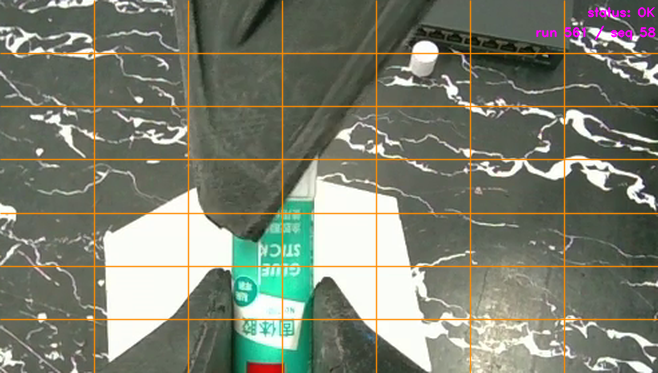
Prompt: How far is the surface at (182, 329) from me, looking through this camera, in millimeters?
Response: 99

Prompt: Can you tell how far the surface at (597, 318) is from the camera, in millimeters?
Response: 412

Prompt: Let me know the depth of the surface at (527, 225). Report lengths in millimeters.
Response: 438

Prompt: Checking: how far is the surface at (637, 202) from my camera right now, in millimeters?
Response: 448

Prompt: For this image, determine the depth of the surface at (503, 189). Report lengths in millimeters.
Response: 449

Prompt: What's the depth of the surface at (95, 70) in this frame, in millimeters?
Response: 483

